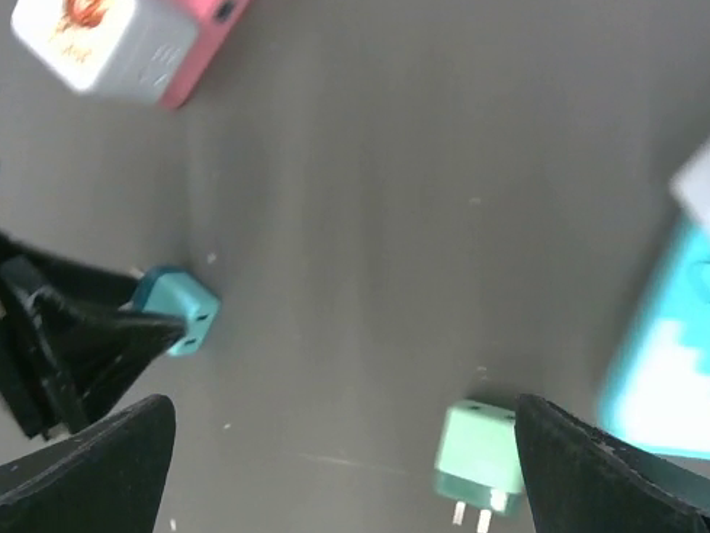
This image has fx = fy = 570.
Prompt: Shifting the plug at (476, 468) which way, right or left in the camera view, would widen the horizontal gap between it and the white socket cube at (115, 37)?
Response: right

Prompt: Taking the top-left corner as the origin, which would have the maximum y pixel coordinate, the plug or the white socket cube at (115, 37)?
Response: the plug

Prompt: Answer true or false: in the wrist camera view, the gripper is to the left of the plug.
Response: true

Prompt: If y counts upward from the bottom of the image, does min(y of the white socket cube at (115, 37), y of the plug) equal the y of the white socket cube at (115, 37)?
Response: no

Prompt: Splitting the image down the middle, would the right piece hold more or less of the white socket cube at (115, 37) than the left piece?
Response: less

